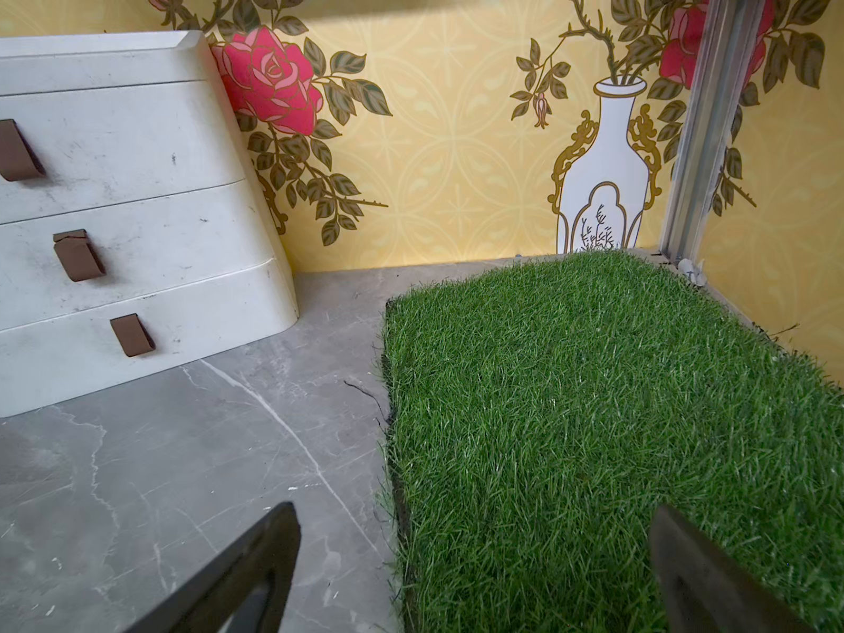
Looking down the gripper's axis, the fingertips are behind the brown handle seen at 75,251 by 22.7 centimetres.
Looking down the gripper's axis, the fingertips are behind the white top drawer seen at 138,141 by 26.2 centimetres.
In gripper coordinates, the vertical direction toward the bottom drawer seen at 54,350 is down.
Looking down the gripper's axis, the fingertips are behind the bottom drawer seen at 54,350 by 21.3 centimetres.
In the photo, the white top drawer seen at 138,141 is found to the left of the gripper.
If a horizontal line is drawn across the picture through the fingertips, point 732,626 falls below it.
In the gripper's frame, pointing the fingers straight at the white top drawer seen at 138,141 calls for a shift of 27.8 centimetres to the left and 7.9 centimetres up.
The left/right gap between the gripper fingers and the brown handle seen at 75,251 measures 33.5 centimetres to the left.
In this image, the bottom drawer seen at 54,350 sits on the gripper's left.
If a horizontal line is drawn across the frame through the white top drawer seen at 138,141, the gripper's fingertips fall below it.
